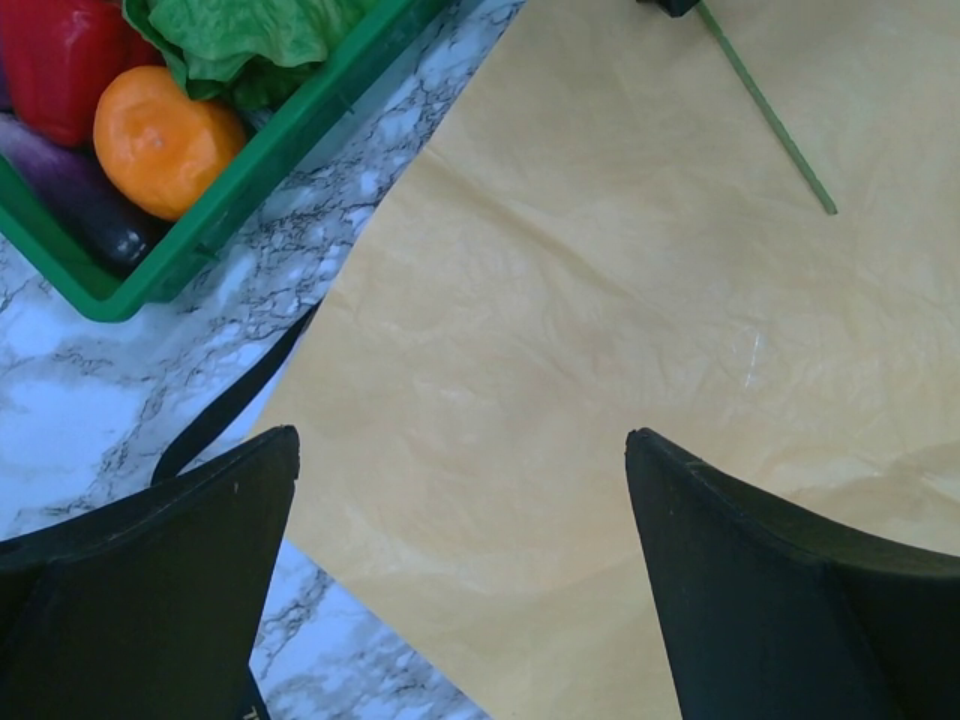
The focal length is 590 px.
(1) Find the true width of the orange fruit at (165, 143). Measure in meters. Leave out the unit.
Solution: 0.074
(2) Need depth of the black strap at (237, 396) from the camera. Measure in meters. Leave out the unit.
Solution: 0.376
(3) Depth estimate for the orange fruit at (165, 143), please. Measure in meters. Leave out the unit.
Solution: 0.318
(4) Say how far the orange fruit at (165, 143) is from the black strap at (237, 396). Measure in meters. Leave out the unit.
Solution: 0.154
